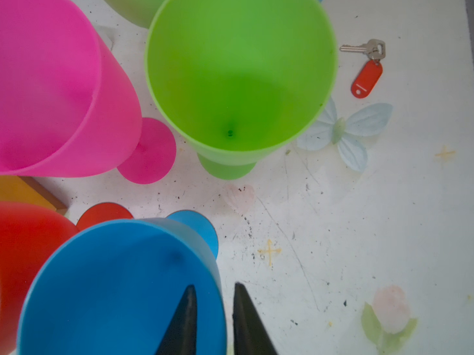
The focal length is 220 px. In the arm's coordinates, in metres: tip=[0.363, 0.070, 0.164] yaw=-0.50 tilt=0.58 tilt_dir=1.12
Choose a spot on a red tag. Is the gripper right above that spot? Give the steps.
Red tag: pixel (370, 73)
Spot straight below the gripper: (216, 293)
Error right in the picture: about 0.178 m
Error up in the picture: about 0.176 m
Picture right, in the arm's axes = (cos(yaw), sin(yaw)) = (cos(-0.50), sin(-0.50)) = (0.878, -0.479)
Picture up, in the arm's axes = (-sin(yaw), cos(yaw)) = (0.479, 0.878)
Move = error right * picture right + error up * picture up = 0.178 * (0.878, -0.479) + 0.176 * (0.479, 0.878) = (0.241, 0.069) m
Target = tip + move = (0.363, 0.070) + (0.241, 0.069) = (0.604, 0.139) m
Length of the move = sqrt(0.241^2 + 0.069^2) = 0.251 m
Lined up (within 0.02 m)? 0.251 >= 0.02, so no
